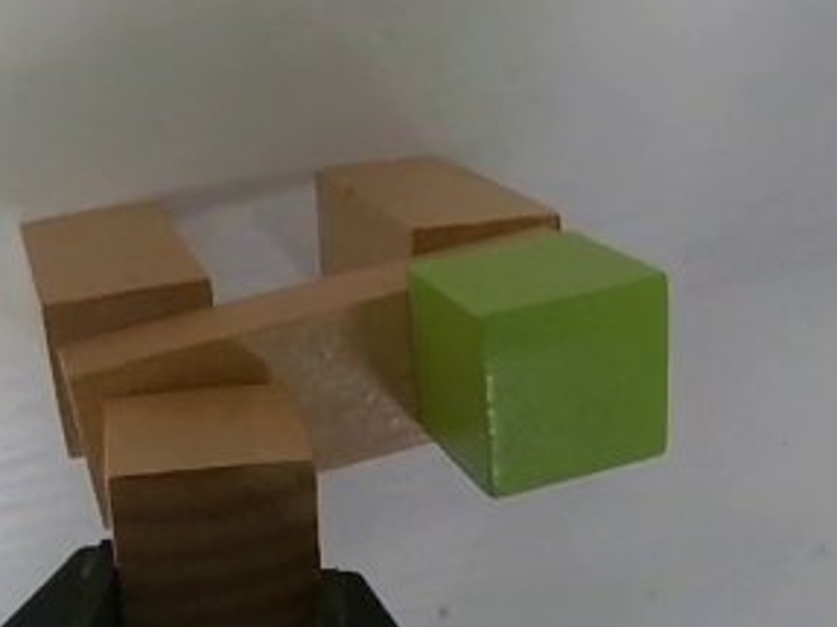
[request] A curtain drawn sideways across the camera's view hides the lime green block at (540, 330) sooner than the long tan wooden block at (112, 269). Was it drawn from the left or right?
[reply] right
[request] In the camera's image, would moving the lime green block at (540, 330) straight to the right head it toward the long tan wooden block at (112, 269)?
[reply] no
